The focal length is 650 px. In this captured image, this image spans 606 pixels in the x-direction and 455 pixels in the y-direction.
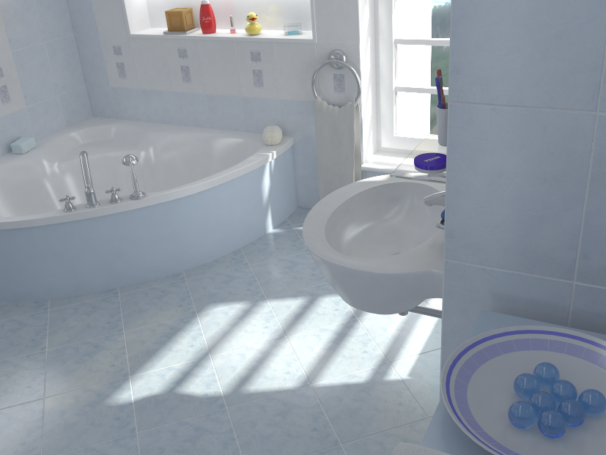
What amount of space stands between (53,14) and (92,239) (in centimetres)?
172

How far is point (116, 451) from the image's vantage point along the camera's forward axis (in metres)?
2.29

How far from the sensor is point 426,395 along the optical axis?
2.42 meters

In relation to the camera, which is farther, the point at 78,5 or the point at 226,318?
the point at 78,5

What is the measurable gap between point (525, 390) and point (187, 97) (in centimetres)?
331

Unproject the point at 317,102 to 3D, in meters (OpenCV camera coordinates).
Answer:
(0.08, -0.68, 3.51)

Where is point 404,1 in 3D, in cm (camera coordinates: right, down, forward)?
(52, -116, 333)

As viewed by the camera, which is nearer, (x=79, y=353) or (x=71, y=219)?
(x=79, y=353)

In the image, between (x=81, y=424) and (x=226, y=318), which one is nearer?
(x=81, y=424)

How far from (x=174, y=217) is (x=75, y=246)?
1.60ft

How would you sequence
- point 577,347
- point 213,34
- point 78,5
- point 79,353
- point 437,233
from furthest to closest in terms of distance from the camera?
point 78,5 > point 213,34 > point 79,353 > point 437,233 > point 577,347

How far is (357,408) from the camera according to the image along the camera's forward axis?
94.0 inches

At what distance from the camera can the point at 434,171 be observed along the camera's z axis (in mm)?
1469

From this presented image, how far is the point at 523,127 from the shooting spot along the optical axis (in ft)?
3.77

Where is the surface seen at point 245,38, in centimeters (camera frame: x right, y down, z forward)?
(-32, -105, 361)

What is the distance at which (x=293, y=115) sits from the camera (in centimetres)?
370

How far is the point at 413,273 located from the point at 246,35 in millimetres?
2443

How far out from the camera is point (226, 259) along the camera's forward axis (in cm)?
345

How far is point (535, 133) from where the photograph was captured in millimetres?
1145

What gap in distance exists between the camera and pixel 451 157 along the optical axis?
48.6 inches

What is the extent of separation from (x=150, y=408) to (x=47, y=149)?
210 centimetres

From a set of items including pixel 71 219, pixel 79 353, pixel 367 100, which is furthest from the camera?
pixel 367 100

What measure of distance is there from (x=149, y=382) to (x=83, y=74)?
98.3 inches
